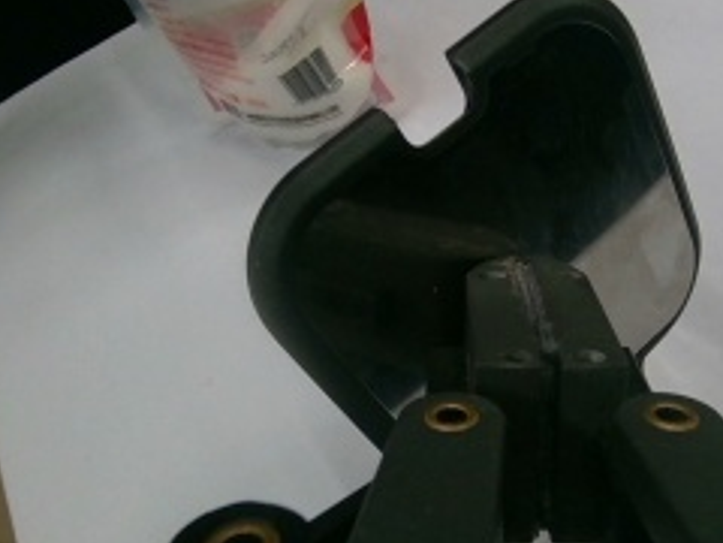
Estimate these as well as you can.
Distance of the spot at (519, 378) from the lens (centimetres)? Approximately 7.7 cm
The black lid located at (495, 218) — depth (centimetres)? Approximately 12.1 cm
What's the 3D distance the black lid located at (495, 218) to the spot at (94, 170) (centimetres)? Approximately 35.0 cm
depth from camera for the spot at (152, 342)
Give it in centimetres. Approximately 31.5 cm
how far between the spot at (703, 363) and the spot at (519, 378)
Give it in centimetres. Approximately 16.2 cm
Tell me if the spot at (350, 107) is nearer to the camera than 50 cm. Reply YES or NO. YES
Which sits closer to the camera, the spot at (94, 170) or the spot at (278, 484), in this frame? The spot at (278, 484)
